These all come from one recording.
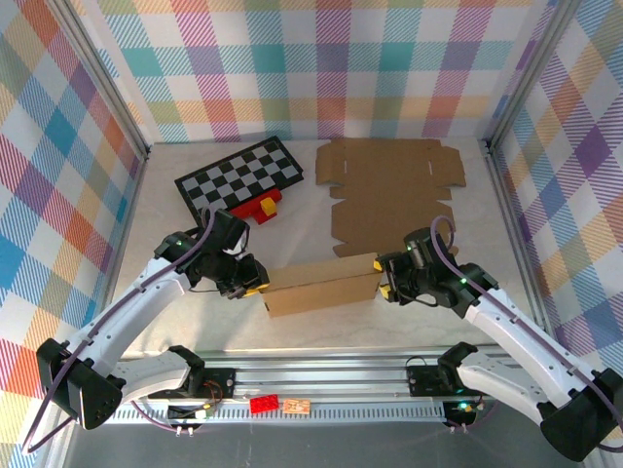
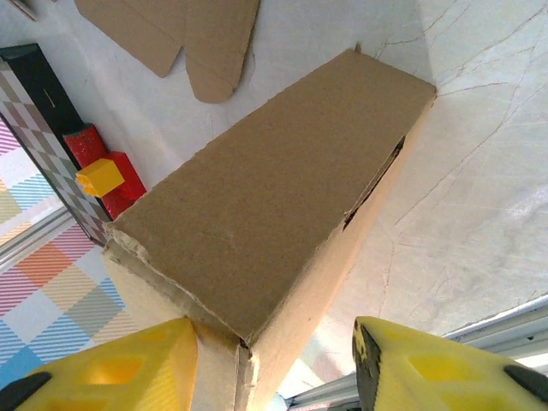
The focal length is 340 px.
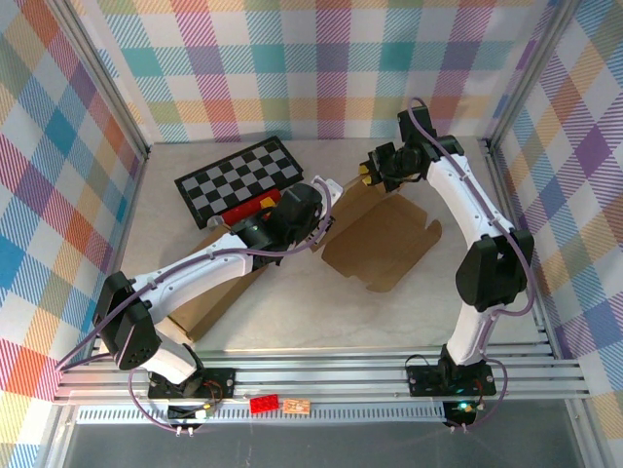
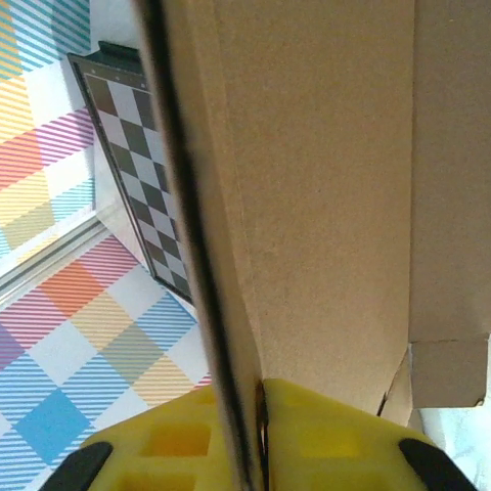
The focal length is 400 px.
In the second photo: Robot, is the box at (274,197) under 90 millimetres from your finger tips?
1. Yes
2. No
1. Yes
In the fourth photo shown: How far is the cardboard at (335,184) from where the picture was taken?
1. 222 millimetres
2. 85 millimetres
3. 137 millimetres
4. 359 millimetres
3. 137 millimetres
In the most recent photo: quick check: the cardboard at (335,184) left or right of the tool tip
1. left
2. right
2. right
